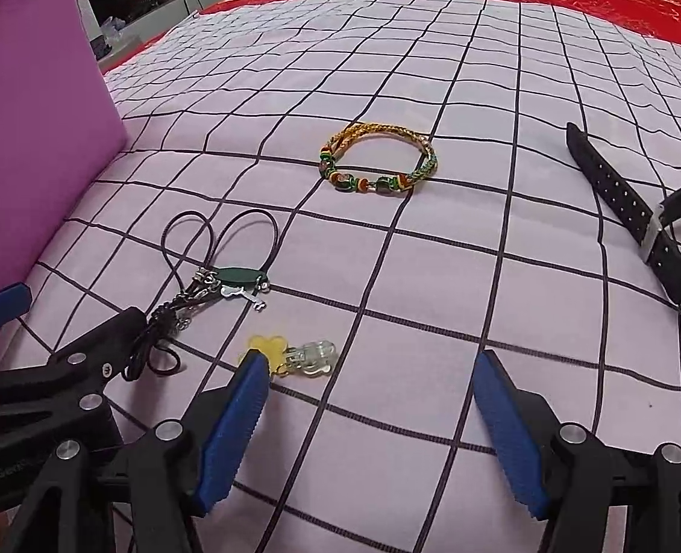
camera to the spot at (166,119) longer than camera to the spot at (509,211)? yes
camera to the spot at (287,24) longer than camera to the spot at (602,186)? yes
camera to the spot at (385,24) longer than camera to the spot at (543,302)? yes
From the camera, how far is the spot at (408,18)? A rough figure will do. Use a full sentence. Relative to the camera, the spot at (408,18) sits at a depth of 33 cm.
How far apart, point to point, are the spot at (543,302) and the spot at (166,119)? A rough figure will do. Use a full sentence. The real-world distance between the spot at (543,302) and the spot at (166,119) is approximately 29 cm.
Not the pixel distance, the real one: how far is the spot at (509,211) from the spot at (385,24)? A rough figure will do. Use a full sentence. The estimated distance from the spot at (385,24) to the spot at (509,211) is 30 cm.
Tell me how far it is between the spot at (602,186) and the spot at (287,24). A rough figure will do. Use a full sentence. The spot at (602,186) and the spot at (287,24) are 41 cm apart.
